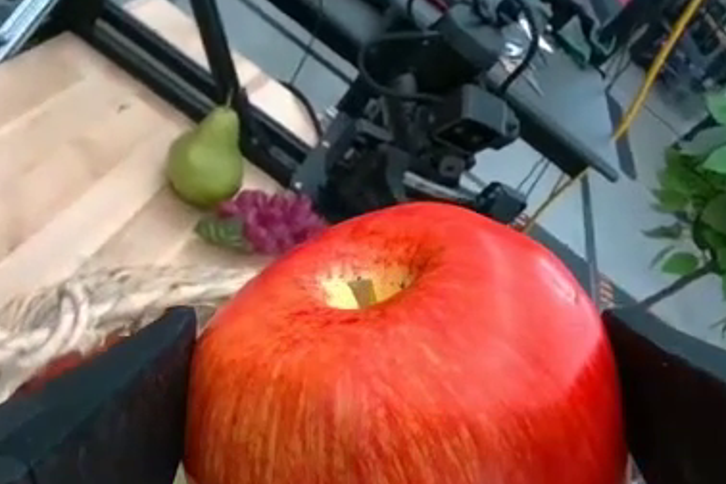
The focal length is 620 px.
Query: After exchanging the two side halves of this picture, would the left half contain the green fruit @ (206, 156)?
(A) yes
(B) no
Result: B
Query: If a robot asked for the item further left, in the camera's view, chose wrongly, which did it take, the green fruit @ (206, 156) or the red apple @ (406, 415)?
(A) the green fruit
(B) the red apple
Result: B
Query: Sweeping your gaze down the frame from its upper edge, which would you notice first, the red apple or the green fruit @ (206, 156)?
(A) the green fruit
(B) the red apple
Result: A
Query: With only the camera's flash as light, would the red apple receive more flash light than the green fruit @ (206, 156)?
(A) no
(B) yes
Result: B
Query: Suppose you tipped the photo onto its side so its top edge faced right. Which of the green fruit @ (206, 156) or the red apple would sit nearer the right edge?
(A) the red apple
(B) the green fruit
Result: B
